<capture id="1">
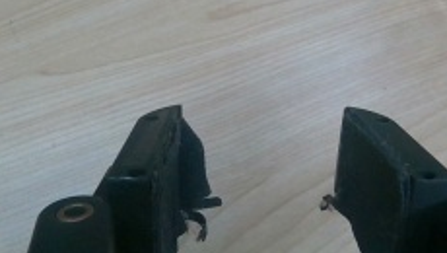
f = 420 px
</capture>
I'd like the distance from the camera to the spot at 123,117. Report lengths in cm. About 20.1 centimetres.
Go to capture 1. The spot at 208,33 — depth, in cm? About 22.2 centimetres.
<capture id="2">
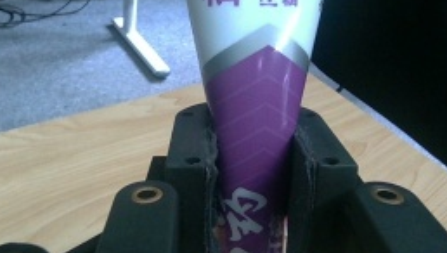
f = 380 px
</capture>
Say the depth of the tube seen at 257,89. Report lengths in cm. About 8.2 centimetres.
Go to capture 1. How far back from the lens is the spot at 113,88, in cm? About 20.7 centimetres.
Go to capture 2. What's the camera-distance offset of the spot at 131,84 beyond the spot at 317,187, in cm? About 141.2 centimetres.
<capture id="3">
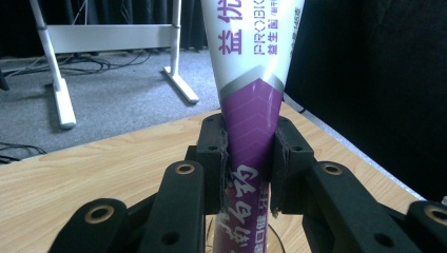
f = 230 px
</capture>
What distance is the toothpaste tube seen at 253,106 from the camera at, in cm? About 8.2 centimetres.
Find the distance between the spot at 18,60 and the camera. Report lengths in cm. About 160.1 centimetres.
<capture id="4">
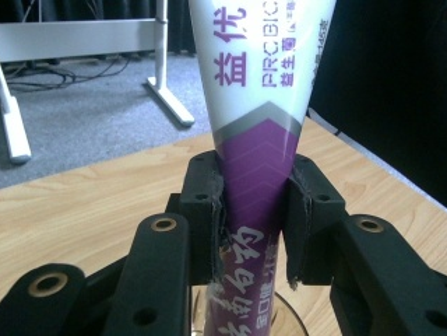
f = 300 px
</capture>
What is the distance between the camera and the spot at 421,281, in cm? About 5.6 centimetres.
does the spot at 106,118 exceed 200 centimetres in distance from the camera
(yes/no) No.
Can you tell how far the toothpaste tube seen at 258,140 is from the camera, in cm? About 8.3 centimetres.
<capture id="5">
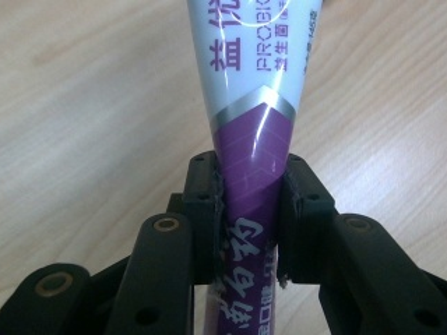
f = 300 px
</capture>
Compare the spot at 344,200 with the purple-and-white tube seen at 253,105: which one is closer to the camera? The purple-and-white tube seen at 253,105.
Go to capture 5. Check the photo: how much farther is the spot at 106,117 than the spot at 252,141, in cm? About 9.7 centimetres.
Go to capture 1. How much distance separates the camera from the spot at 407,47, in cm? About 22.4 centimetres.
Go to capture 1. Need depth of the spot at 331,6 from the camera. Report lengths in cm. About 23.3 centimetres.
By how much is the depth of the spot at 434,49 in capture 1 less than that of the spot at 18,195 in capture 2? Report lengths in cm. 8.9 centimetres.
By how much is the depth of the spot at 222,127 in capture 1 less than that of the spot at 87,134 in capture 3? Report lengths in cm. 97.2 centimetres.
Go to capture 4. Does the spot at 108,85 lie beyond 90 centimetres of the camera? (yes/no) Yes.
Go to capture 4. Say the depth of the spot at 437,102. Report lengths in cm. About 100.1 centimetres.
